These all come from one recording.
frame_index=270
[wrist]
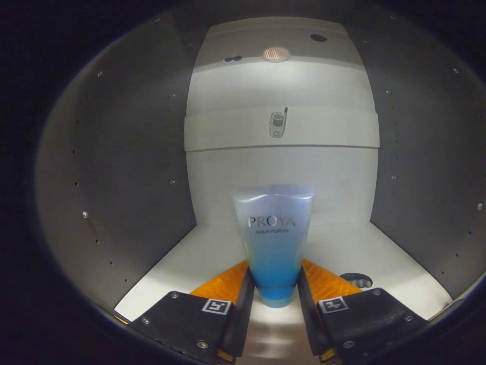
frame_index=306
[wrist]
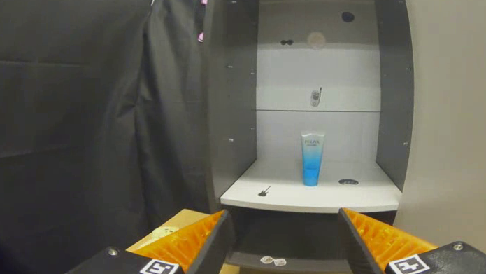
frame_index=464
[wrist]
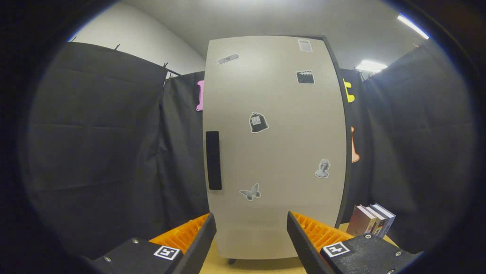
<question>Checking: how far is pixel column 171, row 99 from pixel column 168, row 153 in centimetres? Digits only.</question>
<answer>51.8</answer>
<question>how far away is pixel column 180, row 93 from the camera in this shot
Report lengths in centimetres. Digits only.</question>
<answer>115.8</answer>
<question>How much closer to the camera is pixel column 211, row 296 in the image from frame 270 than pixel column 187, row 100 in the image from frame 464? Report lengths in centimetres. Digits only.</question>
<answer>108.0</answer>
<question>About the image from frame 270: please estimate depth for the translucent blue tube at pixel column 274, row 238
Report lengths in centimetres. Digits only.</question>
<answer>8.5</answer>
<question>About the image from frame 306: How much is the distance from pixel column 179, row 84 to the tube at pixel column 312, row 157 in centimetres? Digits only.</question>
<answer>73.7</answer>
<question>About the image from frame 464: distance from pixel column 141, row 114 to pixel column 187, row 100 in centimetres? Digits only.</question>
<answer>40.5</answer>
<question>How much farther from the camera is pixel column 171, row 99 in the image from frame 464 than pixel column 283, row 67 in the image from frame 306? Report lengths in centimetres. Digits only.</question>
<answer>57.4</answer>
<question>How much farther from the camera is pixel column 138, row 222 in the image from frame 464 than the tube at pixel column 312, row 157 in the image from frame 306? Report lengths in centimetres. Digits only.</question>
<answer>29.8</answer>
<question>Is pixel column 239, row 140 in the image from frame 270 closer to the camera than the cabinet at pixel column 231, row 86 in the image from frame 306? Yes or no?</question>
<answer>yes</answer>
